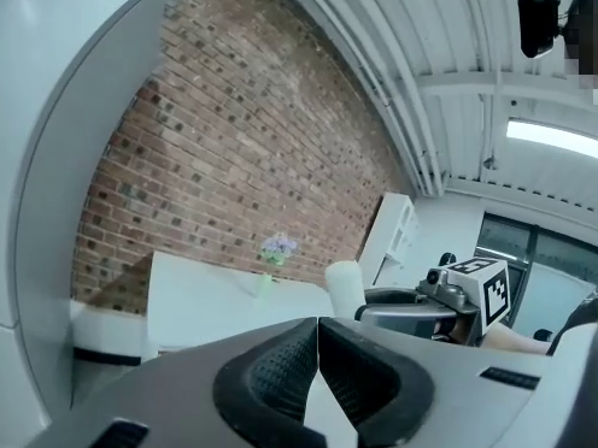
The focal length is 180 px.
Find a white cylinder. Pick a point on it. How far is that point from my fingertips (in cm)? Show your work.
Where the fingertips would meet: pixel (328, 312), depth ≈ 11.0 cm
White cylinder: pixel (344, 276), depth ≈ 17.9 cm
Ahead = object depth - fingertip depth = 17.9 - 11.0 = 6.9 cm
Right of the fingertips ≈ 2.0 cm
Down from the fingertips ≈ -0.6 cm
Total distance = √(ahead² + right² + down²) = √(6.9² + 2.0² + (-0.6)²) = 7.2 cm
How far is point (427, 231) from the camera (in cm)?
285.9
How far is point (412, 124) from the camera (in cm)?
169.7
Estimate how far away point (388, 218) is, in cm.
201.9
